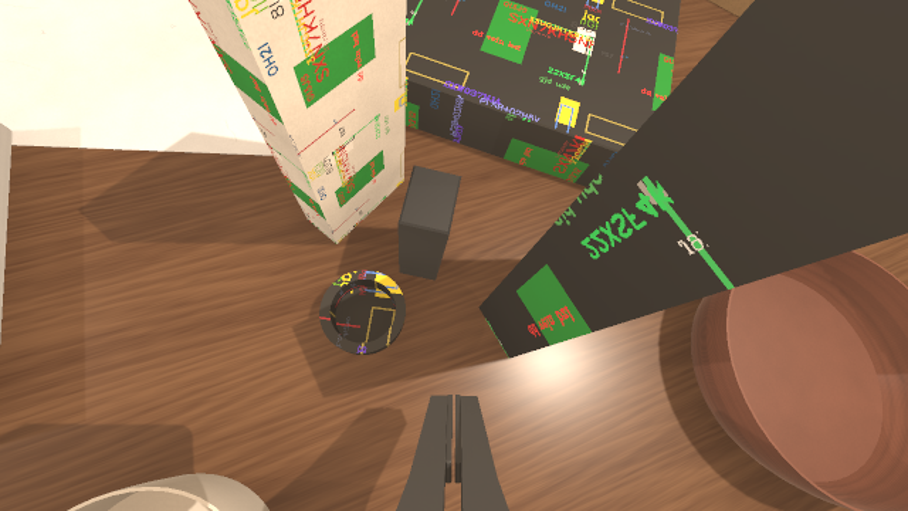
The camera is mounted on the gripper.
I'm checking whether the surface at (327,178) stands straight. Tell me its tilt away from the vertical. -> roughly 0°
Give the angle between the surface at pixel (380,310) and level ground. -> roughly 0°
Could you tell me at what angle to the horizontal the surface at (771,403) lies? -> roughly 0°
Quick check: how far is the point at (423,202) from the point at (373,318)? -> roughly 7 centimeters
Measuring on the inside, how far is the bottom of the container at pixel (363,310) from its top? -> roughly 1 centimeter
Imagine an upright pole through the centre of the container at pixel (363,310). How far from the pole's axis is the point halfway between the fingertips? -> roughly 5 centimeters
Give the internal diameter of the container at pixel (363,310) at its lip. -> roughly 3 centimeters
